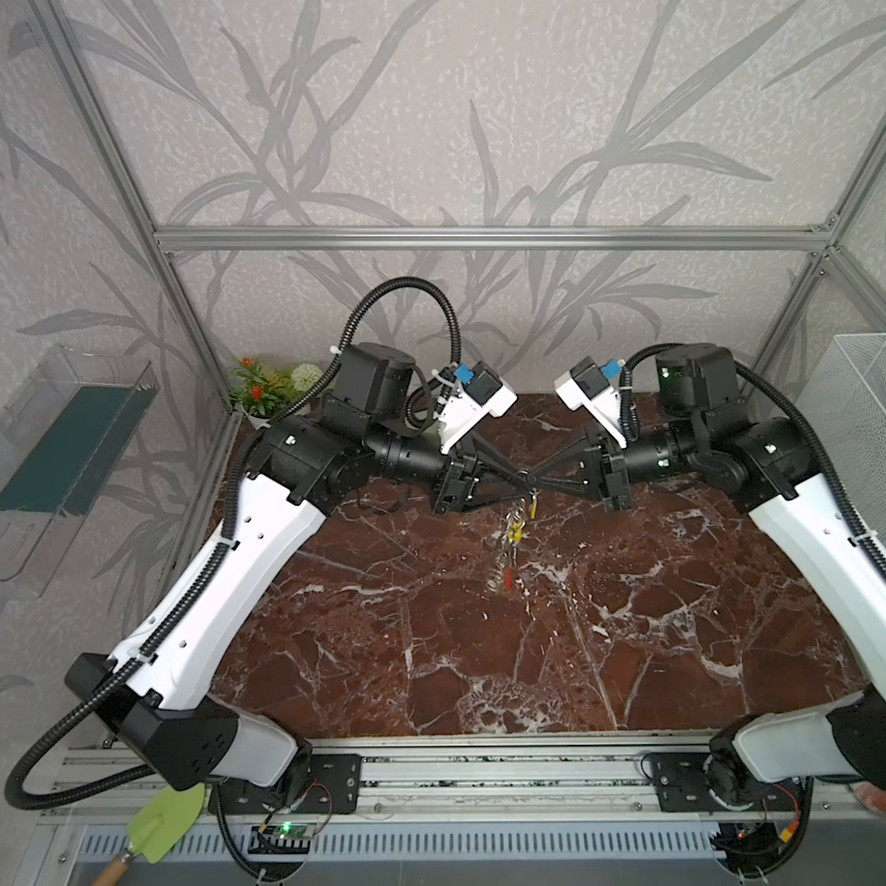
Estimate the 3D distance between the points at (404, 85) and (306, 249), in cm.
33.3
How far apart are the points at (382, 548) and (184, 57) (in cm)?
80.9
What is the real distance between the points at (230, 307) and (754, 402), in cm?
115.9
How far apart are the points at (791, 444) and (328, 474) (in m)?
0.400
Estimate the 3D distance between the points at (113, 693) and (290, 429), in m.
0.229
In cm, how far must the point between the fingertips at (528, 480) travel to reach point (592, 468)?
7.0
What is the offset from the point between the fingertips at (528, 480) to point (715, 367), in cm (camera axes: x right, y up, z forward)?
15.9, 10.9, -9.5
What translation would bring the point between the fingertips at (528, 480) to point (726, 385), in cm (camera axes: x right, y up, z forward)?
17.5, 9.4, -8.4
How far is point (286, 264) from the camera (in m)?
1.022
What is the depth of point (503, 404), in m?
0.529
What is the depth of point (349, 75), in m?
0.791
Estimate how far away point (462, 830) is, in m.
0.720
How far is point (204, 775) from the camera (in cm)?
45.2
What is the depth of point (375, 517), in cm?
103.5
